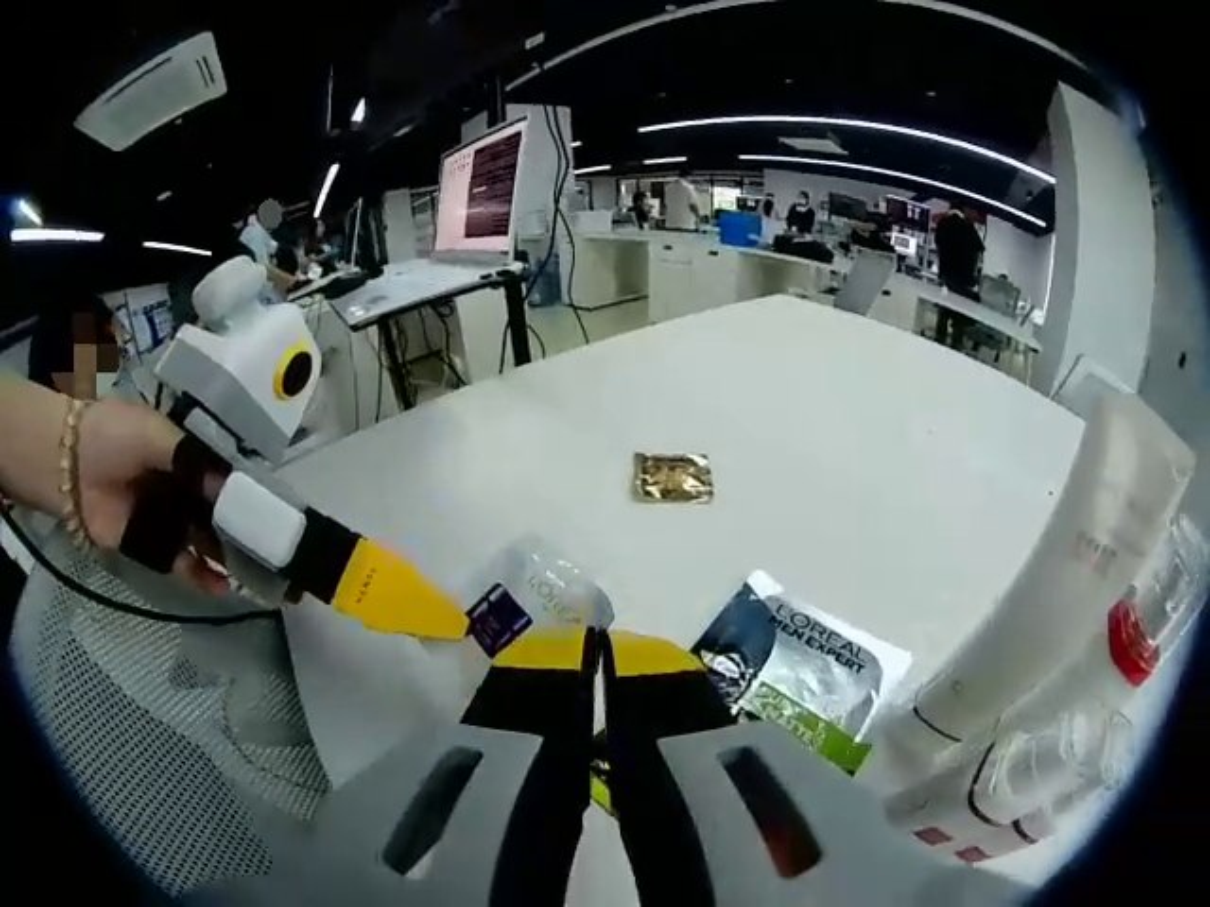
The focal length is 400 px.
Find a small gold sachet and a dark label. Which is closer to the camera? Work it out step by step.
Small gold sachet: pixel (672, 477), depth ≈ 32.1 cm
Dark label: pixel (500, 620), depth ≈ 13.5 cm
Depths: 13.5 < 32.1
Closer to the camera: dark label
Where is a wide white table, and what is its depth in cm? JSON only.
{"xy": [851, 416], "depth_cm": 39.4}
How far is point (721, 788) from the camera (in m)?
0.04
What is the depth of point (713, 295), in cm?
246.2
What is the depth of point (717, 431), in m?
0.38
